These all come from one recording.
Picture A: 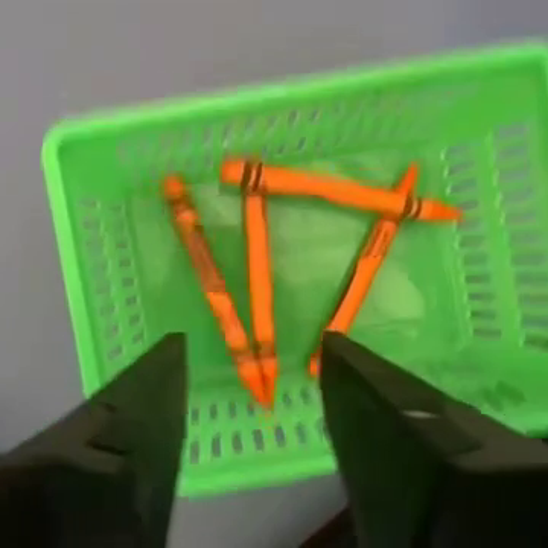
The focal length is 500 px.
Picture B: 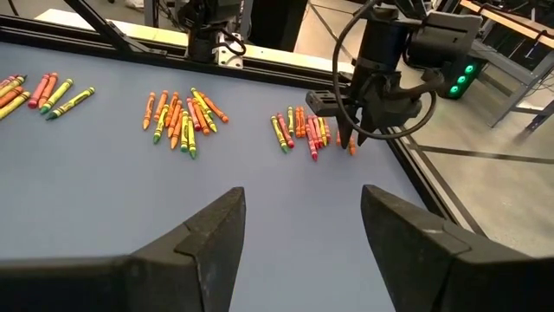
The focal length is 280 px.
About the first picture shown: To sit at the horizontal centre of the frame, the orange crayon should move right.
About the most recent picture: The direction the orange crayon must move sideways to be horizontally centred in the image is right.
